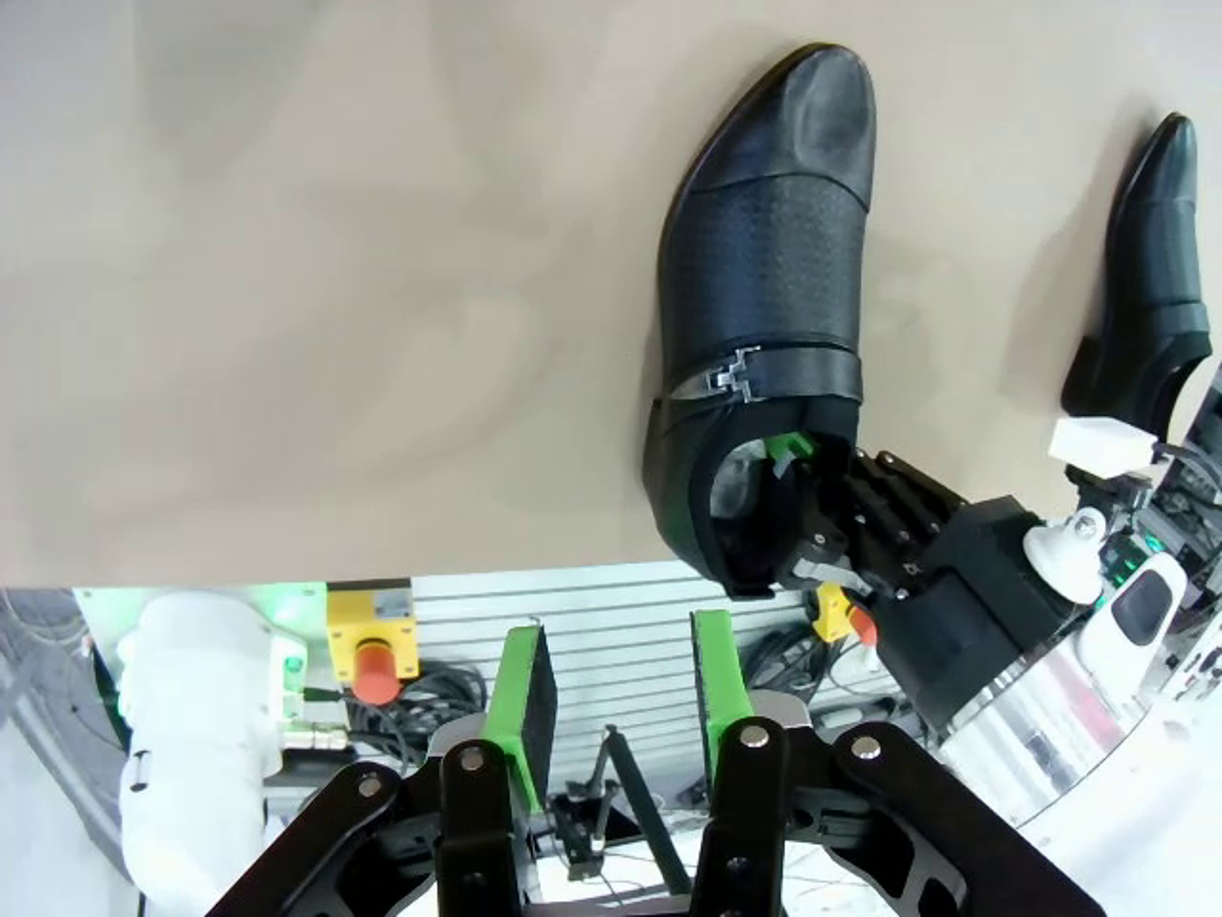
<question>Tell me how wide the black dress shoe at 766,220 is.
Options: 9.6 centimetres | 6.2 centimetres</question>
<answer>9.6 centimetres</answer>
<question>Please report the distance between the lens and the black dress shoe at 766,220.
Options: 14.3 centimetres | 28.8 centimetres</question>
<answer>28.8 centimetres</answer>
